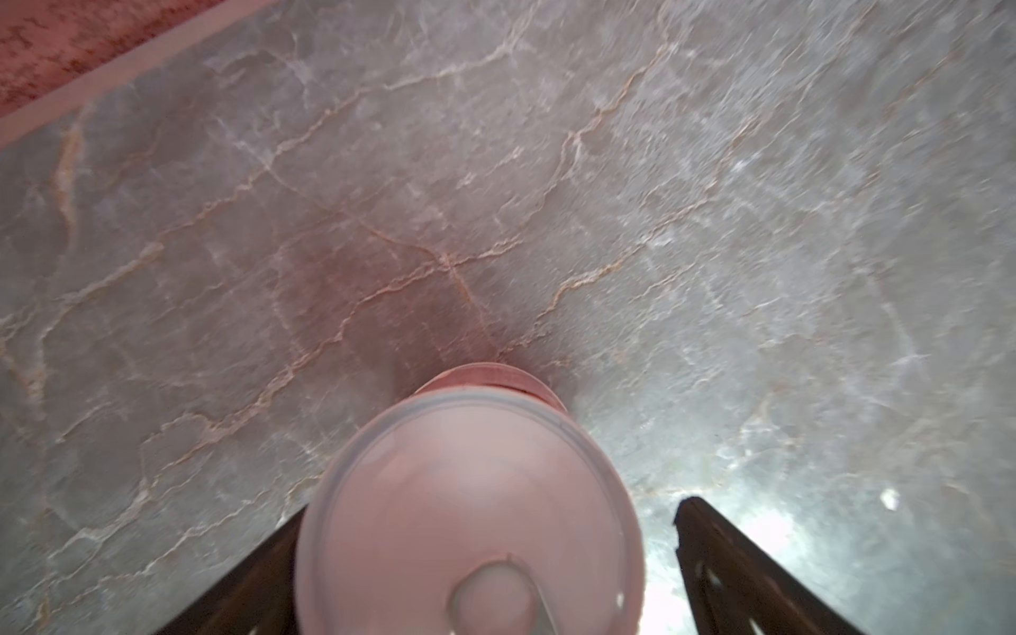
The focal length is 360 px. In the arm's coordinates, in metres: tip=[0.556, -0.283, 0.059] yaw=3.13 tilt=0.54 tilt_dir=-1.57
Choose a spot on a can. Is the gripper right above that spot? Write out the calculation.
Can: at (468, 512)
Where the gripper would land: (504, 516)
Gap right in the picture ≈ -0.008 m
Gap up in the picture ≈ 0.009 m
Picture right, in the arm's axes = (cos(yaw), sin(yaw)) = (cos(3.13), sin(3.13)) = (-1.000, 0.012)
Picture up, in the arm's axes = (-sin(yaw), cos(yaw)) = (-0.012, -1.000)
Move = gap right × picture right + gap up × picture up = -0.008 × (-1.000, 0.012) + 0.009 × (-0.012, -1.000) = (0.008, -0.009) m
New position = tip + move = (0.556, -0.283) + (0.008, -0.009) = (0.564, -0.292) m
Distance to move = √(0.008² + (-0.009)²) = 0.012 m
Lined up (within 0.02 m)? 0.012 < 0.02, so yes
